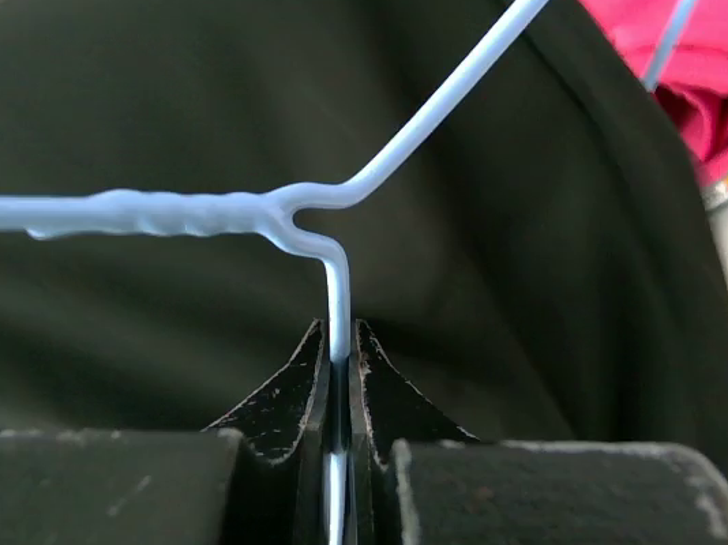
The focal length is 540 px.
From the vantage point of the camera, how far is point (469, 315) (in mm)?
171

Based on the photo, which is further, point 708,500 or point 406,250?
point 406,250

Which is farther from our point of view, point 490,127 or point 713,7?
point 713,7

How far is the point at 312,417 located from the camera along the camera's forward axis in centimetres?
8.2

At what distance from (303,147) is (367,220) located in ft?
0.109

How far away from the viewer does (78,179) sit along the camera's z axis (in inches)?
6.66

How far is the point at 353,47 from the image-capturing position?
177 mm

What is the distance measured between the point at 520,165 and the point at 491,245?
0.029 metres

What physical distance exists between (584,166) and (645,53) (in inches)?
8.48

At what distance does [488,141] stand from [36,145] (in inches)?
5.83

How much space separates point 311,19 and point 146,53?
0.055m

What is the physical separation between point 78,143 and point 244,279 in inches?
2.74

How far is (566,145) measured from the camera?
183 millimetres

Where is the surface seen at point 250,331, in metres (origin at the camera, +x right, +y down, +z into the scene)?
(-0.037, 0.019, 0.175)

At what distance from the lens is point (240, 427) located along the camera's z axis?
77 millimetres

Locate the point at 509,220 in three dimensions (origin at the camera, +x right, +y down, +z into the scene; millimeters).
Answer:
(49, -18, 181)

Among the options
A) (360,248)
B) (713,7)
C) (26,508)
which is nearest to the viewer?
(26,508)

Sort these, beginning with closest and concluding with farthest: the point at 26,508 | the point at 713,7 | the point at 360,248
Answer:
1. the point at 26,508
2. the point at 360,248
3. the point at 713,7

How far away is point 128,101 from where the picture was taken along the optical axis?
0.170m

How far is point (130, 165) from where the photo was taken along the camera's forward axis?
170 millimetres

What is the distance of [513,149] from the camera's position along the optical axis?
0.592 feet

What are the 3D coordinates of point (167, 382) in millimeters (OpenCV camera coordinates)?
(-64, 36, 173)
